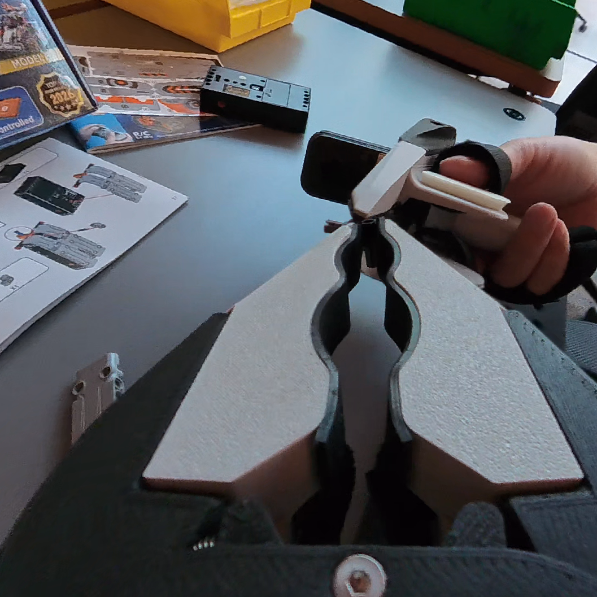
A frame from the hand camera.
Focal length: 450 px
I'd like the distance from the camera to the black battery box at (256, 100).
Approximately 44.7 centimeters.
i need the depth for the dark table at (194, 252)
Roughly 34.6 centimeters.
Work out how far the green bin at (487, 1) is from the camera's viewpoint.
65.8 centimeters from the camera.
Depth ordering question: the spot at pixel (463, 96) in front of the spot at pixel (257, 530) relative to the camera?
No.
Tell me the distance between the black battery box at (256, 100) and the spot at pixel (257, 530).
~44.8 centimeters
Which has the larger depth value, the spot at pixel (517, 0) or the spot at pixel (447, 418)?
The spot at pixel (517, 0), I'd say.
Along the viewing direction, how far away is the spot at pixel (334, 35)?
66.5 centimeters from the camera.
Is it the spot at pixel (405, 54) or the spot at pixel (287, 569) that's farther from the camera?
Probably the spot at pixel (405, 54).
